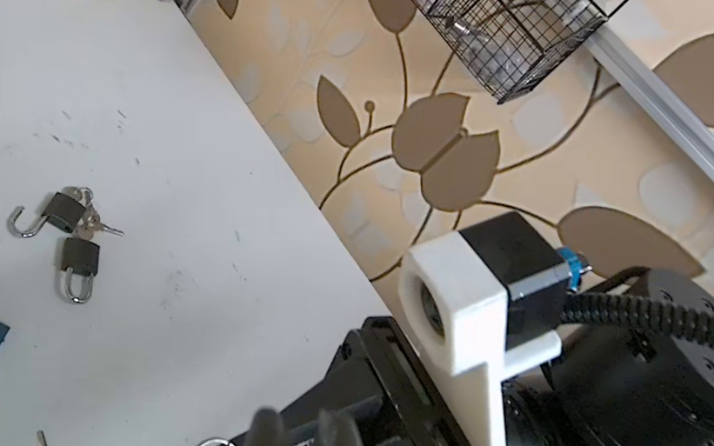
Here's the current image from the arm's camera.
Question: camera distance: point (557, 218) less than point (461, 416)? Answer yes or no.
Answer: no

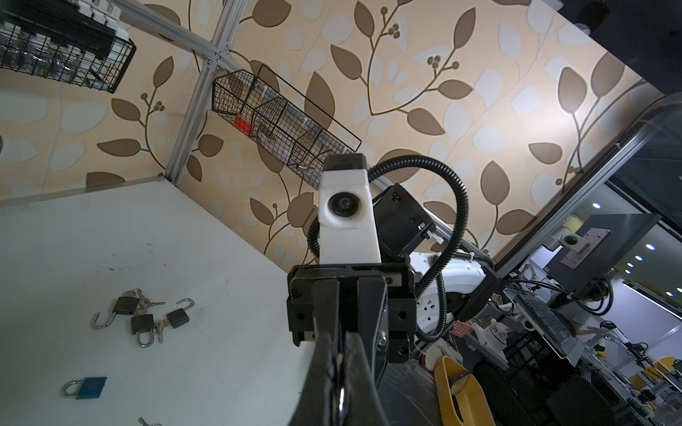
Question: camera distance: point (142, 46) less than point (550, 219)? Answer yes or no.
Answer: yes

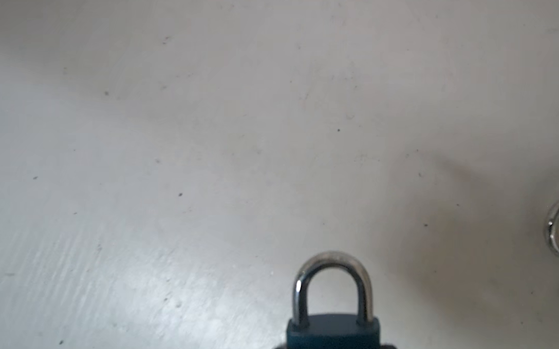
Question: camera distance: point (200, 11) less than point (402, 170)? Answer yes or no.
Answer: no

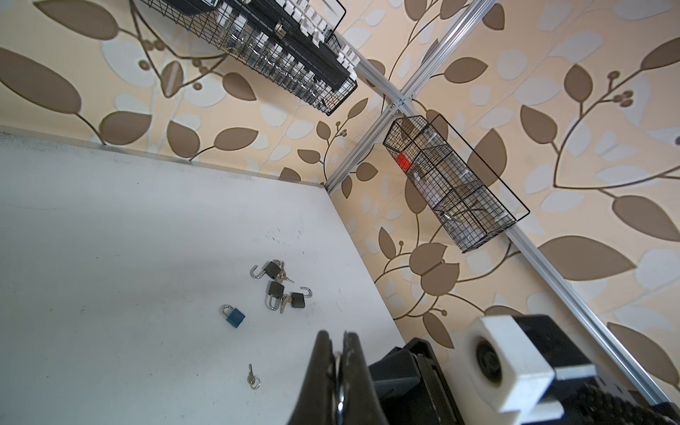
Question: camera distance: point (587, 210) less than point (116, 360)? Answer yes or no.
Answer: no

